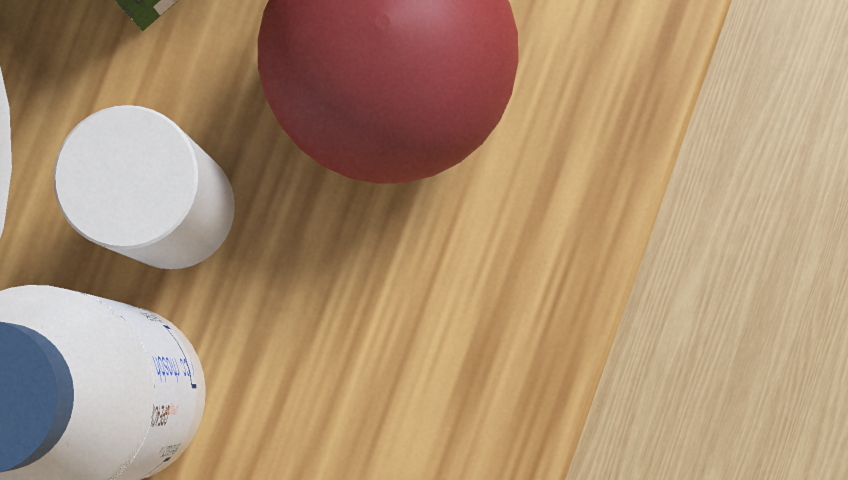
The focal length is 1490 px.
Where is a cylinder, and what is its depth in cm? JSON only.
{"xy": [143, 188], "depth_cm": 35.2}
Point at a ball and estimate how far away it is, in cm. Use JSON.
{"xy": [388, 81], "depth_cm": 35.1}
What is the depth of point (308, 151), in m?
0.375
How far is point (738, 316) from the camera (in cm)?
122.0
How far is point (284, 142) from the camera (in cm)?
41.4
